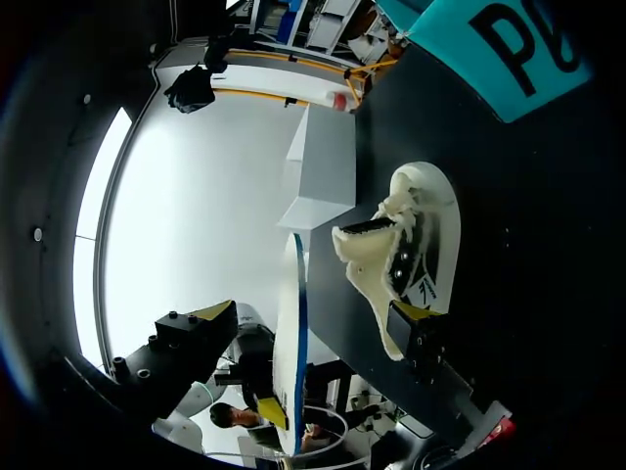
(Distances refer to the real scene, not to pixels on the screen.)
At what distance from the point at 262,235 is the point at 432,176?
151.2cm

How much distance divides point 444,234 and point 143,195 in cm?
204.6

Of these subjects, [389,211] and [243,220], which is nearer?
[389,211]

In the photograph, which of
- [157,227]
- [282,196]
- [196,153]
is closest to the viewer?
[282,196]

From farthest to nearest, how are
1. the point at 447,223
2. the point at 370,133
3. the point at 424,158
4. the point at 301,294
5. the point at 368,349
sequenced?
the point at 370,133, the point at 368,349, the point at 424,158, the point at 447,223, the point at 301,294

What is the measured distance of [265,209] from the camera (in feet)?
5.401

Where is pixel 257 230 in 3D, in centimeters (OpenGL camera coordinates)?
(-44.4, 1.6, -161.1)

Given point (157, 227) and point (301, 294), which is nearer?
point (301, 294)

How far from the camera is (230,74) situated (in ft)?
5.353

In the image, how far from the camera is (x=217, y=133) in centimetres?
159.6

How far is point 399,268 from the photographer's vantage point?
0.611 feet

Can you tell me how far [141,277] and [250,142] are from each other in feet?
5.085

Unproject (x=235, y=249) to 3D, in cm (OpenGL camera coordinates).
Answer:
(-61.5, -13.1, -154.5)

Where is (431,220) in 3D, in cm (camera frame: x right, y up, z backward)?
(12.9, 1.3, -19.7)

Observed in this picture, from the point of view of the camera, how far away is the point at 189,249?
143.9cm

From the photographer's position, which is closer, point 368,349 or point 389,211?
point 389,211

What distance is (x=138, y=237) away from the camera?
130.3 centimetres

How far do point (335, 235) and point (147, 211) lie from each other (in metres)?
1.850

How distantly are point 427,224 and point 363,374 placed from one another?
0.331 metres

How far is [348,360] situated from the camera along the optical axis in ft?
1.333

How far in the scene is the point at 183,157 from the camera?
1.493m

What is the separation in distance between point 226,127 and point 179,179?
0.643 metres

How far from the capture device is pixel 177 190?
4.771 feet
